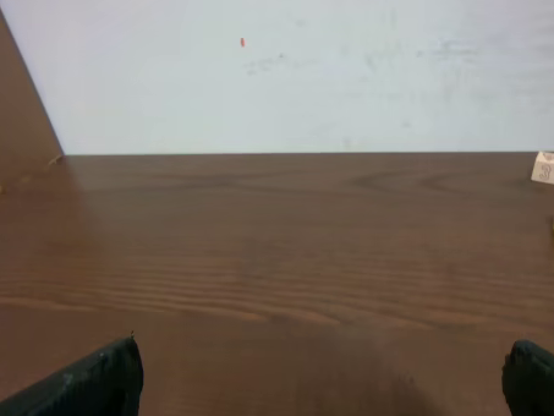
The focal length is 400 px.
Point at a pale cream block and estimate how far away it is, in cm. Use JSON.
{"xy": [549, 162], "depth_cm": 48.0}
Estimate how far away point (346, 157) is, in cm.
60.4
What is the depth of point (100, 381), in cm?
7.9
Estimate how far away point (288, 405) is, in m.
0.264
